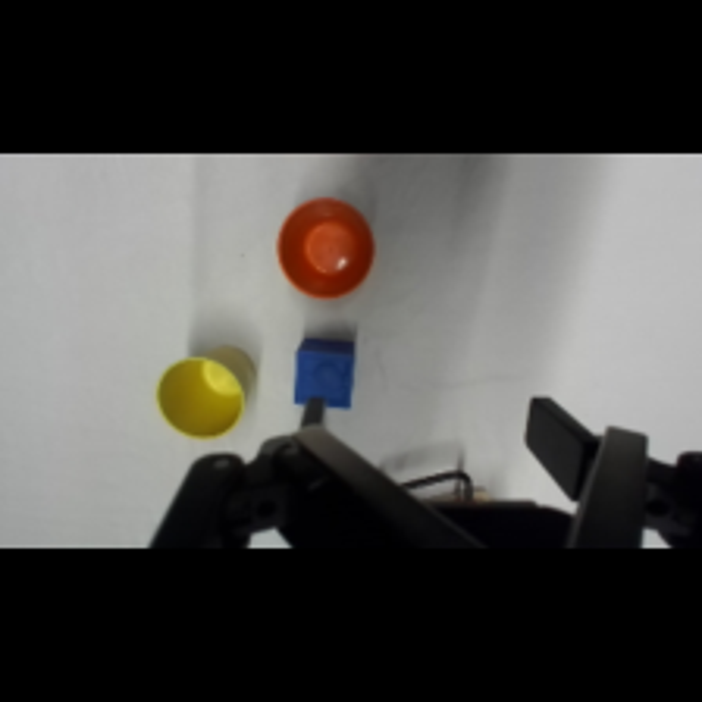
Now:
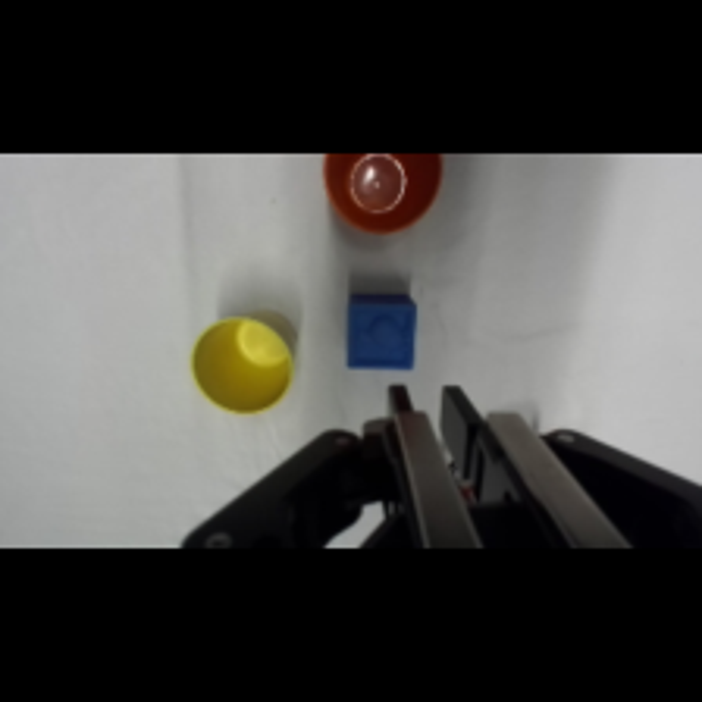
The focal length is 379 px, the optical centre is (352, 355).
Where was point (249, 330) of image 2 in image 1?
[211, 366]
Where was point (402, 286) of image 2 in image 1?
[349, 335]
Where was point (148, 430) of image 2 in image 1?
[117, 446]
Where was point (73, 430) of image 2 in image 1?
[47, 442]
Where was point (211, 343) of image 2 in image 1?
[177, 375]
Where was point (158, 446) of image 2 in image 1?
[124, 460]
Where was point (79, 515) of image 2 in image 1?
[45, 520]
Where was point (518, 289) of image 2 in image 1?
[447, 345]
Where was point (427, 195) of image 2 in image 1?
[364, 269]
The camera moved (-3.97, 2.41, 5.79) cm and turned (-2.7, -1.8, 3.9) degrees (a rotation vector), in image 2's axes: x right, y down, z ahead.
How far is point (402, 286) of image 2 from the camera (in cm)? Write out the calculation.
Match in image 1: (349, 335)
Lens distortion: small
Corrected for the turn = (349, 335) rotated by (2.7, 1.8, -3.9) degrees = (359, 317)
Shift in x = 359 - 402 = -43 px
Pixels from centre = 359 - 352 = 7 px
Depth = (focal length * move right - pixels from centre * move ahead) / shift = (379 * (-3.97) - 7 * 5.79) / (-43) = (-1504.63 - 40.53) / (-43) = -1545.16 / (-43) = 35.9 cm
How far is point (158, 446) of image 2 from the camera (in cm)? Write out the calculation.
Match in image 1: (124, 460)
Lens distortion: small
Corrected for the turn = (124, 460) rotated by (2.7, 1.8, -3.9) degrees = (149, 454)
Shift in x = 149 - 158 = -9 px, too small to triangulate
Depth ≈ 40.9 cm
